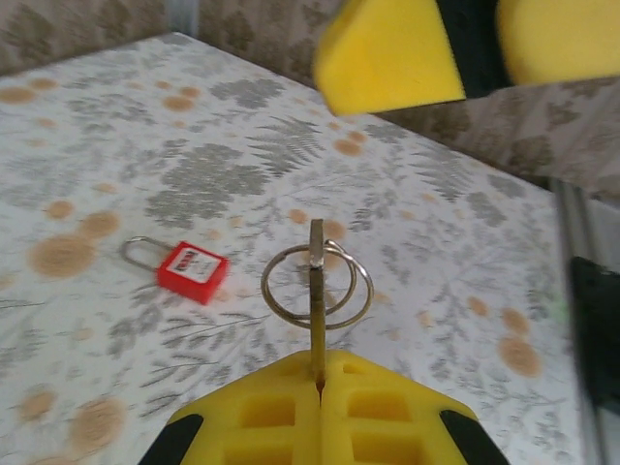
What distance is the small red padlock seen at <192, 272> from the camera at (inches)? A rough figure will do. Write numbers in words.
Twelve inches.

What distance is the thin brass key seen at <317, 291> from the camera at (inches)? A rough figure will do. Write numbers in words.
Three inches.

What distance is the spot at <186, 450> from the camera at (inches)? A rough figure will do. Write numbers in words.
Two inches.

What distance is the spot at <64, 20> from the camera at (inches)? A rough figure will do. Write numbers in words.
Twenty-one inches.

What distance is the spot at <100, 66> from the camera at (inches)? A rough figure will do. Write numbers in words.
Twenty-one inches.

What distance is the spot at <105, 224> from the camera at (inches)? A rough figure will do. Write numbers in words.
Thirteen inches.

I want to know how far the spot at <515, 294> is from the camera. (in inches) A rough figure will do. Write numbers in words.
Sixteen inches.

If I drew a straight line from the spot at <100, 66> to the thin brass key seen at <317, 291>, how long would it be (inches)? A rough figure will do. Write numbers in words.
Twenty-four inches.

